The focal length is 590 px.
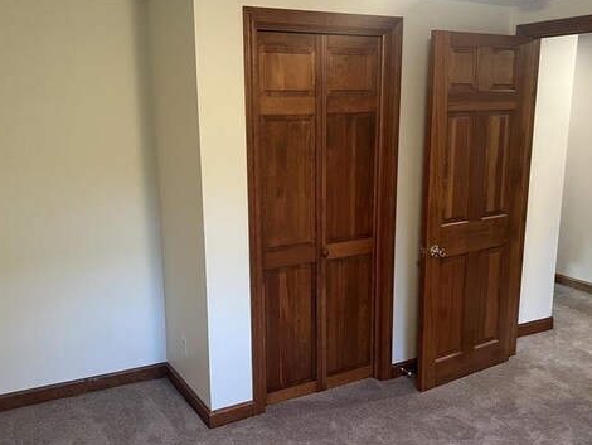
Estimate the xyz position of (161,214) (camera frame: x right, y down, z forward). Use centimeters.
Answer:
(-82, -4, 358)

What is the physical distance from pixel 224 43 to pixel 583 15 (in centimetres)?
204

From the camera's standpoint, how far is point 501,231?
375 cm

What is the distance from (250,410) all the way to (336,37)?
2099 mm

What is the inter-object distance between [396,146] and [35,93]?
2037 millimetres

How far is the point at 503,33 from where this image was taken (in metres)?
3.75

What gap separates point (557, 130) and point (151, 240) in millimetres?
2901

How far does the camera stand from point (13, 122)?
3173 mm

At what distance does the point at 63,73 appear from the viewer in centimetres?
325

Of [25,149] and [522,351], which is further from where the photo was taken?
[522,351]

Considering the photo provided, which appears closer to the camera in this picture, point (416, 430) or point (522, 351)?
point (416, 430)

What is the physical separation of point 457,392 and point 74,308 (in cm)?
237

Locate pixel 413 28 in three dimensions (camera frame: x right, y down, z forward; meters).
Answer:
(0.68, -1.11, 3.42)

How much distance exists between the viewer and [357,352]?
144 inches

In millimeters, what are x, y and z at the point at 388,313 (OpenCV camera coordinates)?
(574, 564, 3641)

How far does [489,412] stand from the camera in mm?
3319

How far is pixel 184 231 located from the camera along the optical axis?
10.6 ft

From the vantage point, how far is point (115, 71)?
3375mm

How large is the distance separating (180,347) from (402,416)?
1.36m

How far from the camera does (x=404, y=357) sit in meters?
3.82
